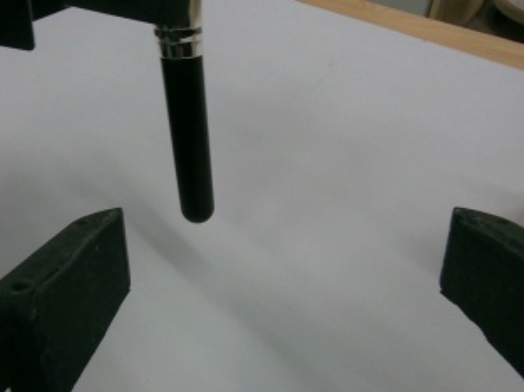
the black handle @ [184, 79] width estimate:
1.4 cm
depth reading for the black handle @ [184, 79]:
13.4 cm
